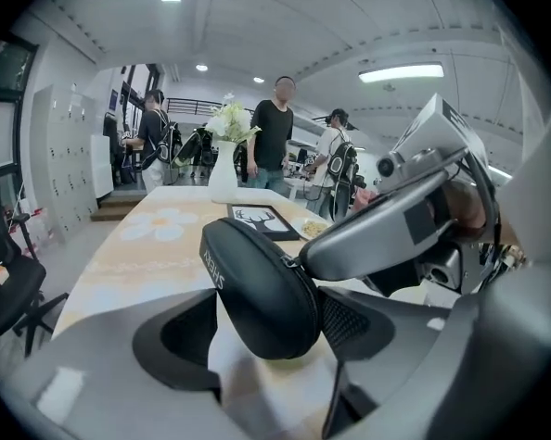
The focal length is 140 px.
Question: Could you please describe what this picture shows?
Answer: A wide-angle view shows a gripper holding a dark zippered case over a table with a white vase of flowers, while several people stand in the room behind it.

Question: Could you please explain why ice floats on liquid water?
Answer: Ice floats because it is less dense than liquid water.

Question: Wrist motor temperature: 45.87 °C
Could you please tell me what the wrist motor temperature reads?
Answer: 45.87 °C

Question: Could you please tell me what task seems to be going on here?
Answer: Gripping a dark zippered case

Question: What depth does the camera see the point at 230,340 at? Use a full sentence.
Answer: The point at 230,340 has a depth from the camera of 10.8cm.

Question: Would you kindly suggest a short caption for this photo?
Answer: Gripper at work in a busy room

